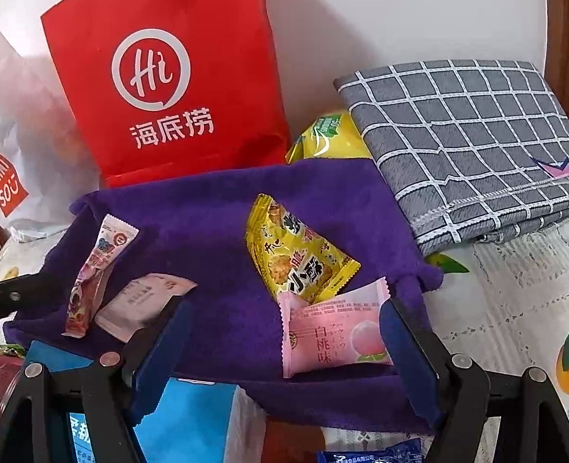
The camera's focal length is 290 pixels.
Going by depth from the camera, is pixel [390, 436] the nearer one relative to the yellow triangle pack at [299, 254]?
Yes
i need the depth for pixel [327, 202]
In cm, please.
26.6 cm
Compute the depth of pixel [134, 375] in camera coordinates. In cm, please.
6.5 cm
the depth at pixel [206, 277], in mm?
232 mm
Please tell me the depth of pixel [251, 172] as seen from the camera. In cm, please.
28.2 cm
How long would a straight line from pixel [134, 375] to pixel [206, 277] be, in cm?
16.8 cm
